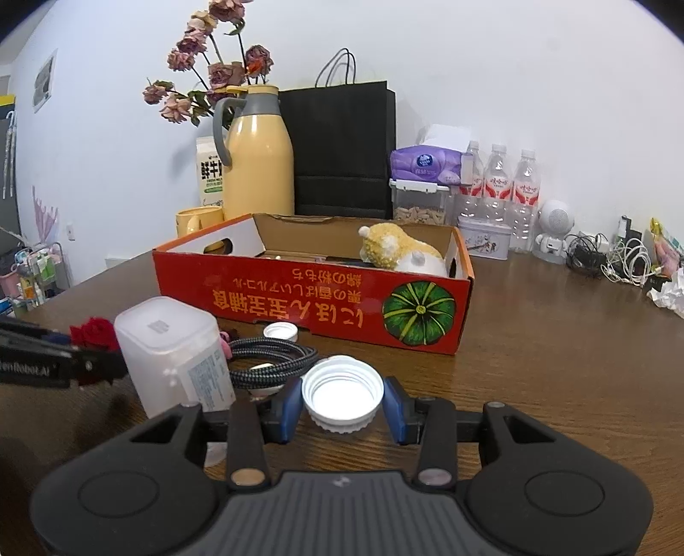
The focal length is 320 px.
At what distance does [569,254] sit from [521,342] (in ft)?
1.474

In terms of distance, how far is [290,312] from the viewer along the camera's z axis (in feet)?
0.933

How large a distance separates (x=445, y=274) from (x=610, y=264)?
1.707 feet

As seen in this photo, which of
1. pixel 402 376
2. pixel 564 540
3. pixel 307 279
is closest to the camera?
pixel 564 540

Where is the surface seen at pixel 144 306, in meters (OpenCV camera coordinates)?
(-0.112, -0.002, 0.156)

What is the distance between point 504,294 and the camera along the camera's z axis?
1.291ft

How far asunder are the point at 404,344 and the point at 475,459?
12.9 centimetres

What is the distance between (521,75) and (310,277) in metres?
0.666

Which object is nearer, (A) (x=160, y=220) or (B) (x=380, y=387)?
(B) (x=380, y=387)

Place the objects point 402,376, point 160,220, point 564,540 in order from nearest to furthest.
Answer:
point 564,540
point 402,376
point 160,220

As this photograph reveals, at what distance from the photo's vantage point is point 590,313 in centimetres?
34.1

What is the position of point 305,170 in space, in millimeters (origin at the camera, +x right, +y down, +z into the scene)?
(-79, -289, 618)

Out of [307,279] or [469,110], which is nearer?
[307,279]

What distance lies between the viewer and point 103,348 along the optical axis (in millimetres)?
165

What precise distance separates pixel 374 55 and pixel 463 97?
22.2 centimetres

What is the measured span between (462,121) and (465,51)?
6.96 inches

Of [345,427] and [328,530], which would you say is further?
[345,427]

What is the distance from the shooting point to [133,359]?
0.136 meters

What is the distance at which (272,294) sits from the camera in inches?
11.01

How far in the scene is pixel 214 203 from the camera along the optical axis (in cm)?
64.0

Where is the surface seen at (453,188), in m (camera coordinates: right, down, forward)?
(0.201, -0.220, 0.526)

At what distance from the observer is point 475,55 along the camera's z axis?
0.480 m

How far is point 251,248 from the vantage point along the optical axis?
485mm
